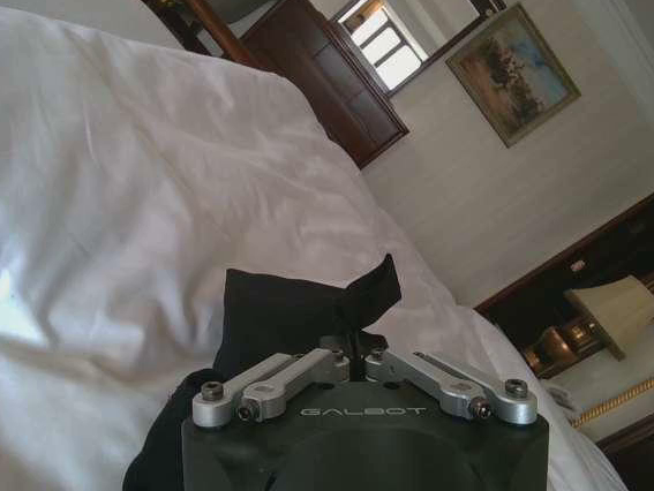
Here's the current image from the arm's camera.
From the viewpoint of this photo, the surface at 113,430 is 0.221 m away.
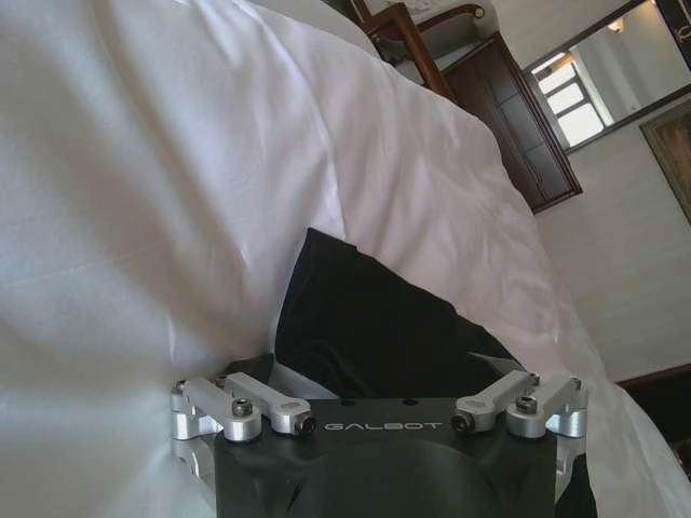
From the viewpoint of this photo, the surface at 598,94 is 2.945 m away.
